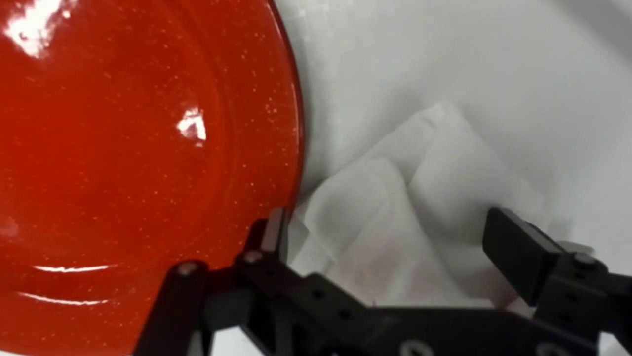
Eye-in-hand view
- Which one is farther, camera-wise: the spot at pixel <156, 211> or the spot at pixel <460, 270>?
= spot at pixel <156, 211>
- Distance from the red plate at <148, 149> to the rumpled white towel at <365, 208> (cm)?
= 11.6
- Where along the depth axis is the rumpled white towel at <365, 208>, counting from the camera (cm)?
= 18.0
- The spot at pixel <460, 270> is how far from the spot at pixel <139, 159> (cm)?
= 17.1
